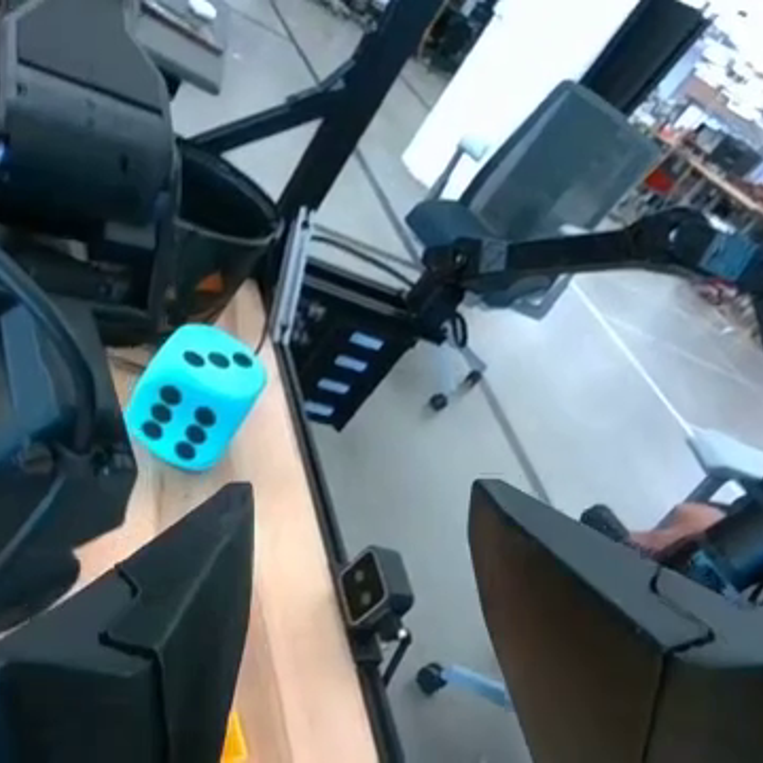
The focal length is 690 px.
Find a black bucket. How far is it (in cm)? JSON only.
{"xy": [223, 198], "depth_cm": 65.3}
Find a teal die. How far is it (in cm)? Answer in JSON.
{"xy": [200, 388], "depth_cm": 48.7}
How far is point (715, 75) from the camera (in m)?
4.781
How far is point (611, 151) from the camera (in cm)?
243.7
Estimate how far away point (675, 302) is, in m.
5.587
